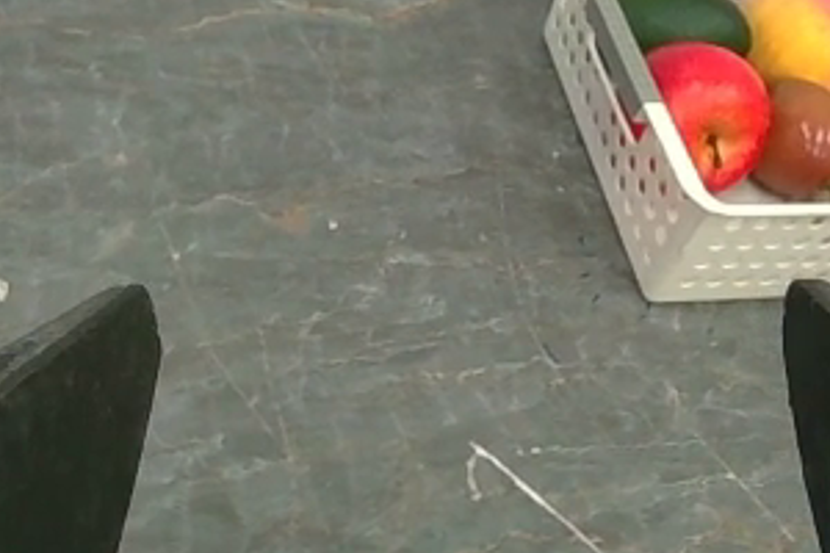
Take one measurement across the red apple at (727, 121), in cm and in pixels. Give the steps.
Actual span ~ 7.1 cm
Edges: (687, 42), (752, 170)
Apparent span = sqrt((752 - 687)**2 + (170 - 42)**2) = 144 px
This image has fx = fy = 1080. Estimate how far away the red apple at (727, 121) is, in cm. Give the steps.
Distance = focal length * actual span / apparent span = 1080 * 7.1 / 144 = 53.2 cm
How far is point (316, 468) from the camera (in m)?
0.420
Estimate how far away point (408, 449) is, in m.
0.436
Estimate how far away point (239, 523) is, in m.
0.397
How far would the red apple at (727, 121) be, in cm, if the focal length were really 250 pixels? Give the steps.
Distance = focal length * actual span / apparent span = 250 * 7.1 / 144 = 12.3 cm
